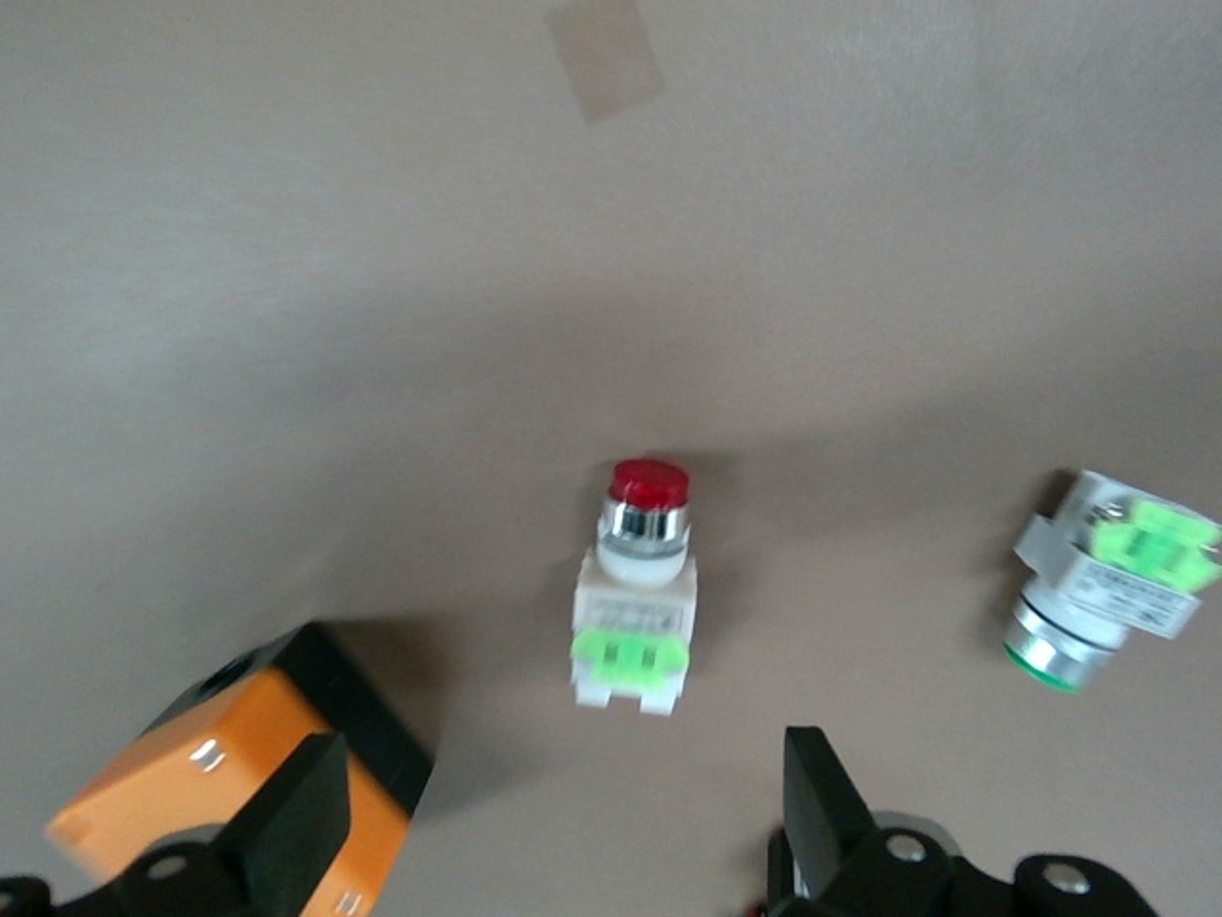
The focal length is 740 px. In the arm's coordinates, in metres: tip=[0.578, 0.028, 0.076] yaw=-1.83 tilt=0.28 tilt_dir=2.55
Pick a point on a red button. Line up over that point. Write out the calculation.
Red button: at (646, 486)
Where the gripper would land: (602, 596)
Gap right in the picture ~ 0.014 m
Gap up in the picture ~ 0.035 m
Picture right, in the arm's axes = (cos(yaw), sin(yaw)) = (cos(-1.83), sin(-1.83)) = (-0.256, -0.967)
Picture up, in the arm's axes = (-sin(yaw), cos(yaw)) = (0.967, -0.256)
Move = gap right * picture right + gap up * picture up = 0.014 * (-0.256, -0.967) + 0.035 * (0.967, -0.256) = (0.030, -0.022) m
New position = tip + move = (0.578, 0.028) + (0.030, -0.022) = (0.608, 0.006) m
Length of the move = sqrt(0.030**2 + (-0.022)**2) = 0.037 m
Lined up before moving (within 0.02 m)? 0.037 >= 0.02, so no
